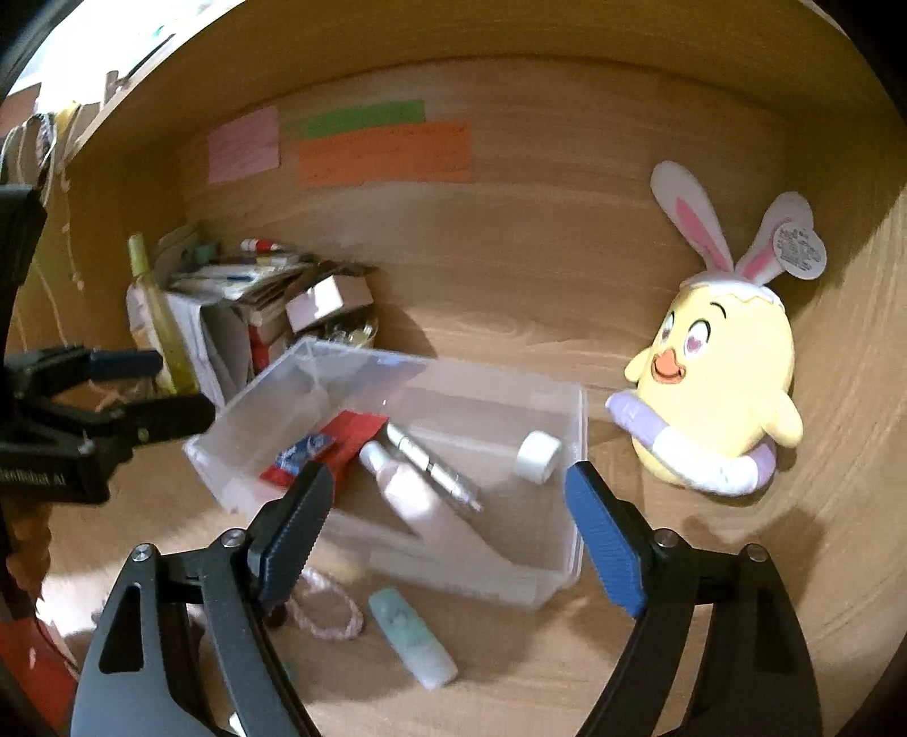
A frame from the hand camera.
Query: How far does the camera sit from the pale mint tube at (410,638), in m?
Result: About 0.159 m.
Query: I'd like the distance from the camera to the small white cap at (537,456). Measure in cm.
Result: About 25.2 cm.
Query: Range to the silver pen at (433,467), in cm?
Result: About 27.3 cm.
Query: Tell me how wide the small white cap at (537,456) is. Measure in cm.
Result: About 3.1 cm.
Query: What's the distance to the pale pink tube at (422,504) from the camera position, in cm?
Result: About 23.9 cm.
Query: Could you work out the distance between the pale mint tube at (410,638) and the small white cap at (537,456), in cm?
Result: About 15.6 cm.
